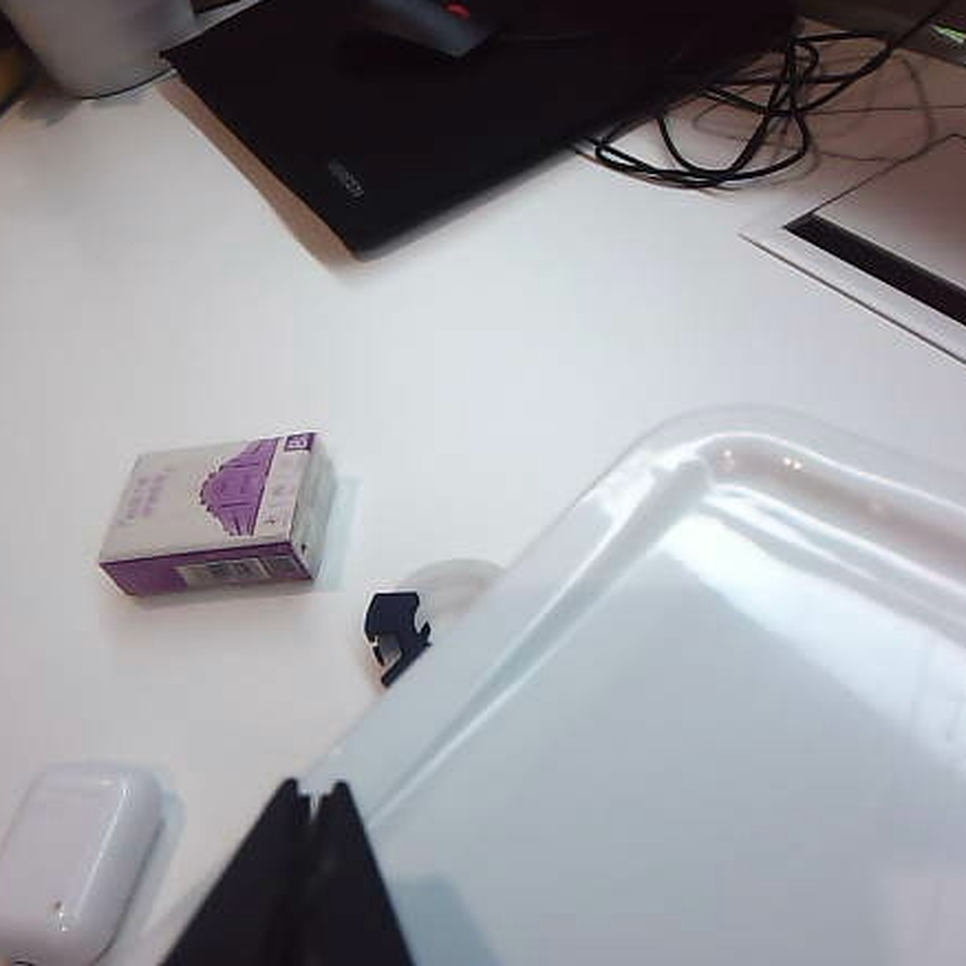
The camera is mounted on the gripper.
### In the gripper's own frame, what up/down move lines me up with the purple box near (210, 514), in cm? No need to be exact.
down by 13 centimeters

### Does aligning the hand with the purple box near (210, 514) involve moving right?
no

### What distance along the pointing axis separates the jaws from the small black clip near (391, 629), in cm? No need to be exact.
17 centimeters

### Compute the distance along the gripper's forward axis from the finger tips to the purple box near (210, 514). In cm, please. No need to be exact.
22 centimeters

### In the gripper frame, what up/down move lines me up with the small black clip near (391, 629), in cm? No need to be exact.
down by 13 centimeters

